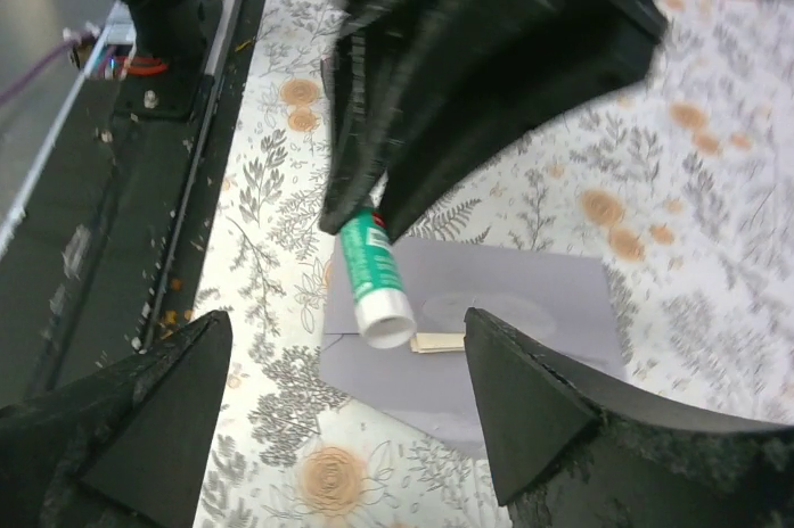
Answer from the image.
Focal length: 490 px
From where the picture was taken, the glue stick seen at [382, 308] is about 0.17 m away.
